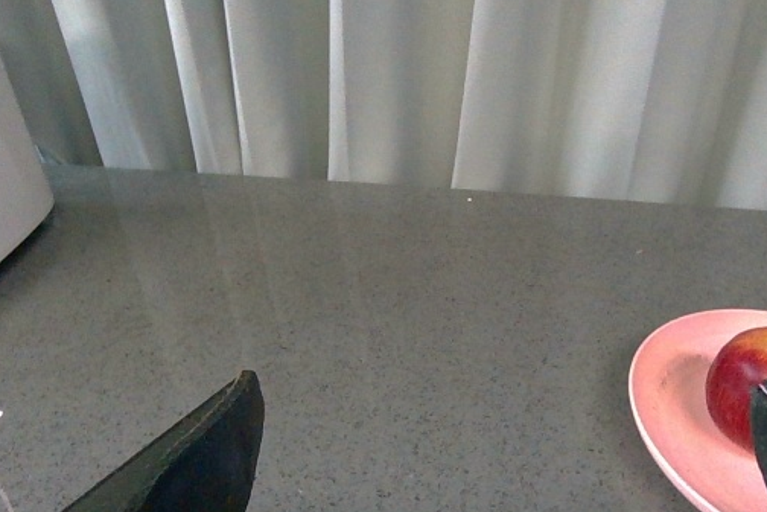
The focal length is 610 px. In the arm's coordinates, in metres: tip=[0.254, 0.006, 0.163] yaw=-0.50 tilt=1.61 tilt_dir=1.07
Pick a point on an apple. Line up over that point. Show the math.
Apple: pixel (761, 352)
Where the gripper would land: below the image
Error right in the image ≈ 0.191 m
Error up in the image ≈ 0.225 m
Image right, in the arm's axes = (cos(yaw), sin(yaw)) = (cos(-0.50), sin(-0.50)) = (0.878, -0.479)
Image up, in the arm's axes = (-sin(yaw), cos(yaw)) = (0.479, 0.878)
Move = error right · image right + error up · image up = 0.191 · (0.878, -0.479) + 0.225 · (0.479, 0.878) = (0.275, 0.106) m
New position = tip + move = (0.254, 0.006) + (0.275, 0.106) = (0.529, 0.112) m
Length of the move = √(0.275² + 0.106²) = 0.295 m
Already lined up (within 0.02 m)? 0.295 ≥ 0.02, so no
